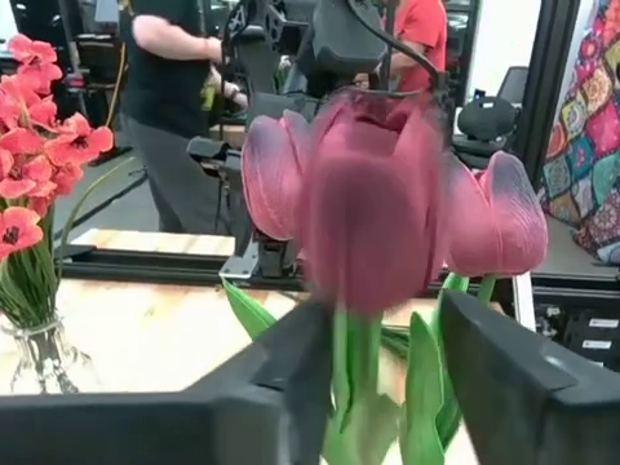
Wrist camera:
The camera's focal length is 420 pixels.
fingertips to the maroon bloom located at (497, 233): 54 mm
